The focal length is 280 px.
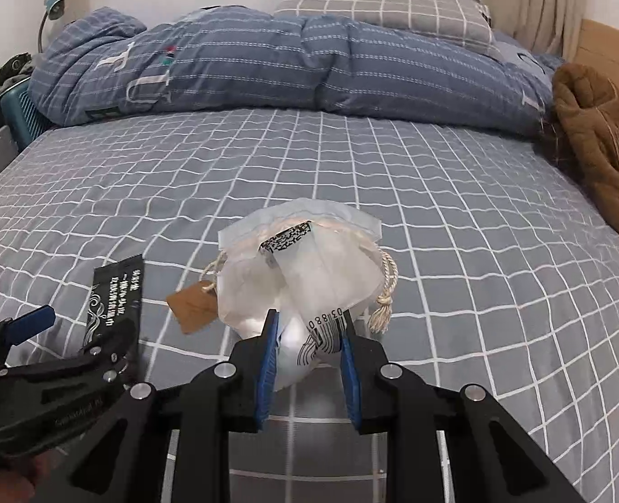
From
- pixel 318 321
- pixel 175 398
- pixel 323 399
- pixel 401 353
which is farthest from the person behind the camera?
pixel 401 353

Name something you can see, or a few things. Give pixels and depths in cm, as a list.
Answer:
- bed (461,208): 31.1 cm
- white bag (303,263): 13.2 cm
- quilt (258,68): 46.3 cm

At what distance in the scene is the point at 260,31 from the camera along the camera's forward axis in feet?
1.41

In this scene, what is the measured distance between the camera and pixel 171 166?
1.204ft

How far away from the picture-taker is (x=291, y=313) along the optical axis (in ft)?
0.38

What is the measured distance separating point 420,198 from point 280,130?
11.14 inches

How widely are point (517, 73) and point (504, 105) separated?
0.443ft

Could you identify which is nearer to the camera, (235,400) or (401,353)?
(235,400)

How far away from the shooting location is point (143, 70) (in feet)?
1.55

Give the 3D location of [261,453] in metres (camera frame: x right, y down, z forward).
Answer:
(-0.027, 0.116, 0.128)

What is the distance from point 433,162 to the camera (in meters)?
0.40

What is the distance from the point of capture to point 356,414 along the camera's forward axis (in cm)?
6.5

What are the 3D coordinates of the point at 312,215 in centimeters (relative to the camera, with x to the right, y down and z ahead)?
(0.2, -2.0, 15.3)

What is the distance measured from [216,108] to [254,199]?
384mm

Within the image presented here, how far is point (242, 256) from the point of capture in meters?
0.15

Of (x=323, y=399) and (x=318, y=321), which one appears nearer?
(x=318, y=321)

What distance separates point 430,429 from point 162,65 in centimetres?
72.1

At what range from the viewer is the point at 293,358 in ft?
0.35
